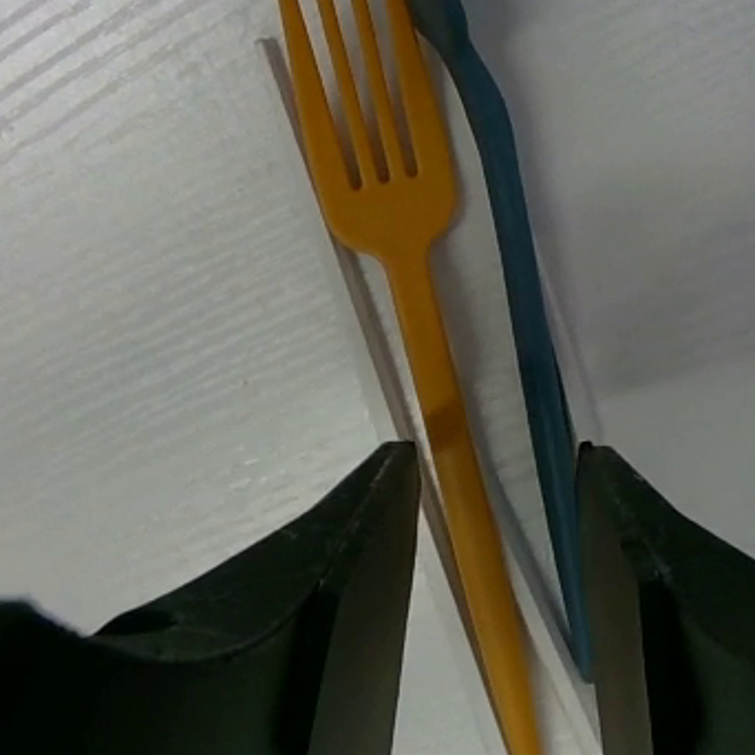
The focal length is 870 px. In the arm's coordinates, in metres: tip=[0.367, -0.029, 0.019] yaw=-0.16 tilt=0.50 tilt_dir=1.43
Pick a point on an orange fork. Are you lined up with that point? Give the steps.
Orange fork: pixel (391, 215)
Where the gripper would land: (495, 419)
Error right in the image: about -0.017 m
Error up in the image: about 0.041 m
Image right, in the arm's axes = (cos(yaw), sin(yaw)) = (cos(-0.16), sin(-0.16)) = (0.987, -0.159)
Image up, in the arm's axes = (-sin(yaw), cos(yaw)) = (0.159, 0.987)
Move = error right * image right + error up * image up = -0.017 * (0.987, -0.159) + 0.041 * (0.159, 0.987) = (-0.010, 0.043) m
New position = tip + move = (0.367, -0.029) + (-0.010, 0.043) = (0.357, 0.014) m
Length of the move = sqrt((-0.010)^2 + 0.043^2) = 0.044 m
Lined up (within 0.02 m)? 0.044 >= 0.02, so no
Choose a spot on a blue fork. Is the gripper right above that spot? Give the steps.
Blue fork: pixel (502, 188)
Where the gripper would land: (495, 419)
Error right in the image: about 0.002 m
Error up in the image: about 0.045 m
Image right, in the arm's axes = (cos(yaw), sin(yaw)) = (cos(-0.16), sin(-0.16)) = (0.987, -0.159)
Image up, in the arm's axes = (-sin(yaw), cos(yaw)) = (0.159, 0.987)
Move = error right * image right + error up * image up = 0.002 * (0.987, -0.159) + 0.045 * (0.159, 0.987) = (0.009, 0.044) m
New position = tip + move = (0.367, -0.029) + (0.009, 0.044) = (0.376, 0.015) m
Length of the move = sqrt(0.009^2 + 0.044^2) = 0.045 m
Lined up (within 0.02 m)? 0.045 >= 0.02, so no
